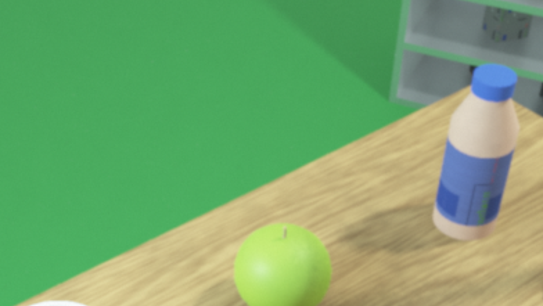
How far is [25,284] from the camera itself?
1839 millimetres

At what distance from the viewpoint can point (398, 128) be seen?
0.908 meters

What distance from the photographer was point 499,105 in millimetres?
724

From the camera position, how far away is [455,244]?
30.84 inches

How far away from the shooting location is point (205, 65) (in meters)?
2.482

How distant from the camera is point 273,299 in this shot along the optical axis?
0.676 metres

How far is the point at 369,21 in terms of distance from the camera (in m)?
2.678

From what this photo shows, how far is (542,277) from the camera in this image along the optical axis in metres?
0.757

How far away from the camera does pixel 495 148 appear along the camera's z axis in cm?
73.3
